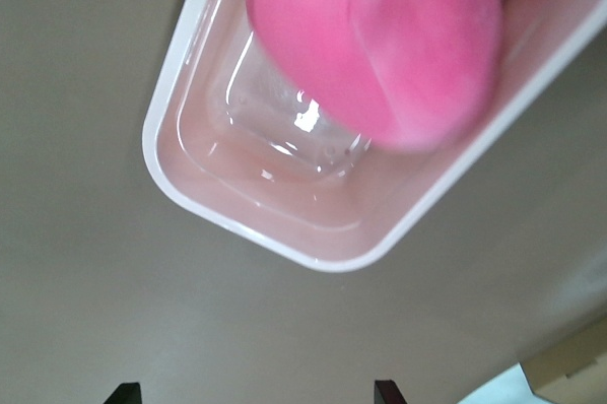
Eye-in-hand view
<question>Should the arm shift up or down, in the image from its camera, to be aimed at the plush at (400, 71)?</question>
<answer>up</answer>
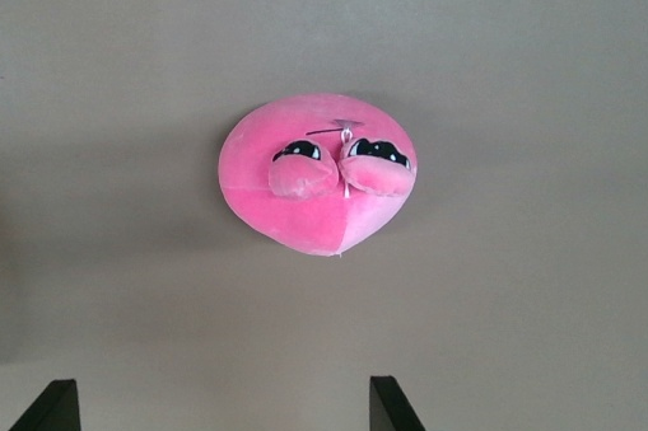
<question>Should the arm shift up or down, in the image from its camera, to be aimed at the dark-lidded eye at (363, 146)?</question>
<answer>up</answer>
